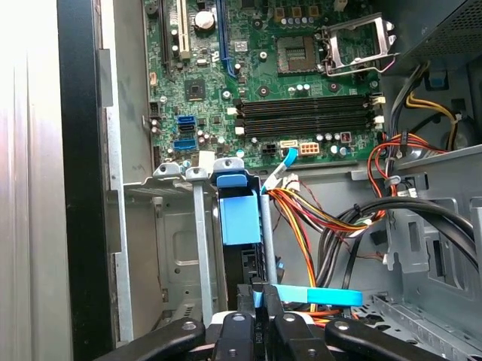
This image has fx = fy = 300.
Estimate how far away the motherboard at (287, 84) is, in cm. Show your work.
True size ≈ 24.6 cm
Opposite edges: (149, 84), (378, 84)
Apparent size = 378 - 149 = 229 px
Distance from the camera = focal length · true size / apparent size = 300 · 24.6 / 229 = 32.2 cm
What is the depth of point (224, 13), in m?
0.323
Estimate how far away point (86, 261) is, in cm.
14.5
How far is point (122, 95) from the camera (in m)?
0.235
